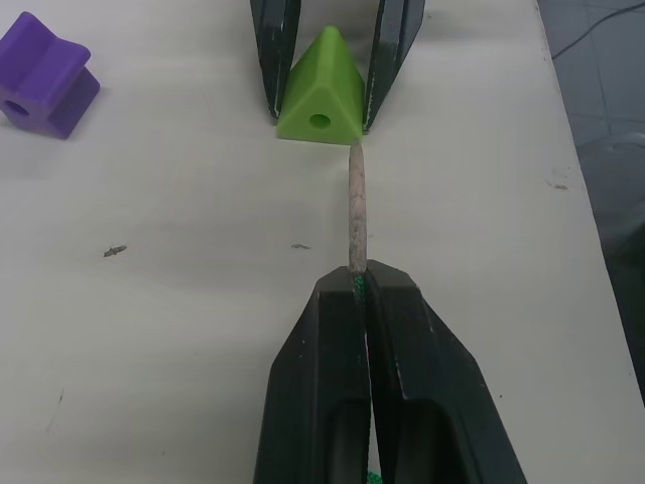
1. What's the distance from my viewpoint to pixel (626, 403) (mm)? No need to be exact. Answer in JSON.
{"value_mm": 109}
2. Pixel (53, 50) vs pixel (351, 233), which is nearer the lens? Answer in JSON.
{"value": "pixel (351, 233)"}
3. What distance is pixel (256, 147) from the camera at (mm)? No need to be exact. Answer in JSON.
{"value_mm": 147}
4. Estimate depth: pixel (540, 27). Measure in mm. No need to be exact. Answer in JSON.
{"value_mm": 180}
